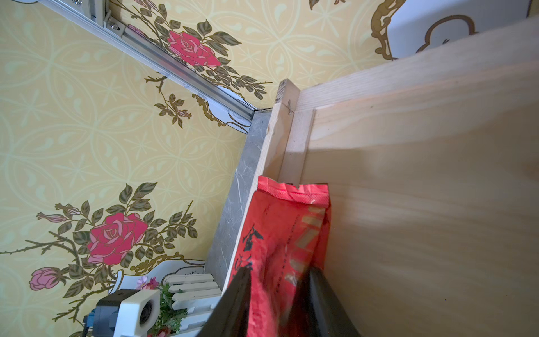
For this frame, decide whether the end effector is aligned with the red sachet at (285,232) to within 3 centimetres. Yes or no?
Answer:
Yes.
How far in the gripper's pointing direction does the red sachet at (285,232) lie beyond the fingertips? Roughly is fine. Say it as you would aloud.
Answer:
One centimetre.
